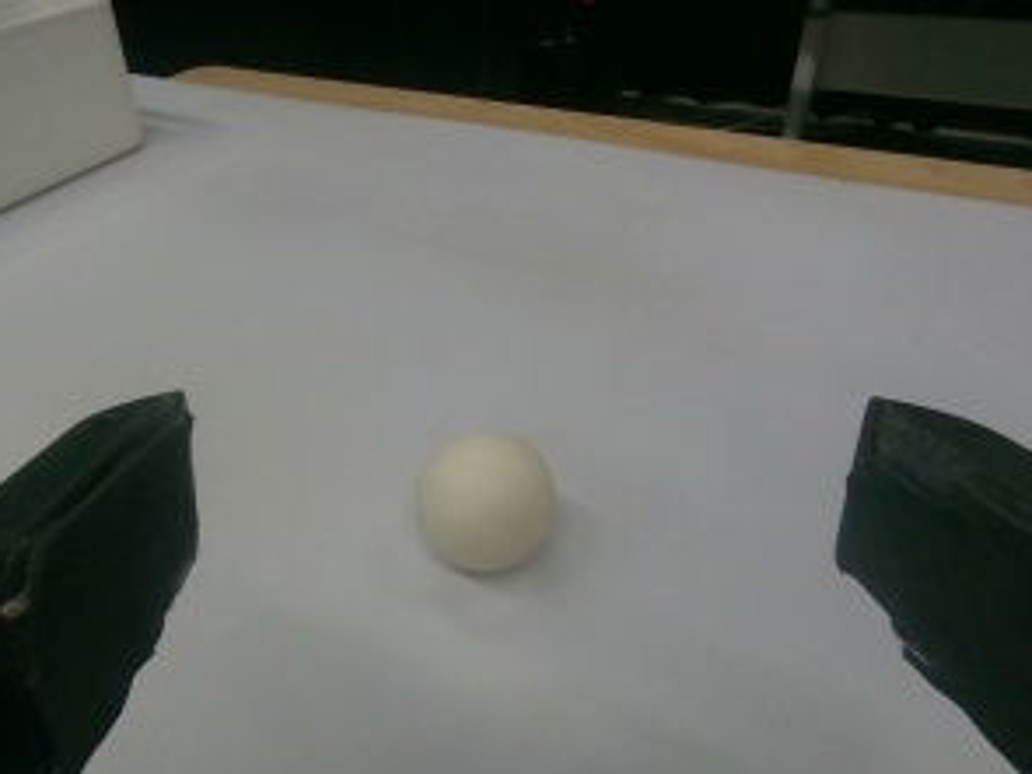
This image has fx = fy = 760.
Operator: Tell me if the small off-white ball is wider than 8.9 centimetres. Answer yes or no.
Robot: No
Operator: depth of the small off-white ball
Answer in a sentence.
Robot: The range from the camera to the small off-white ball is 20.2 centimetres.
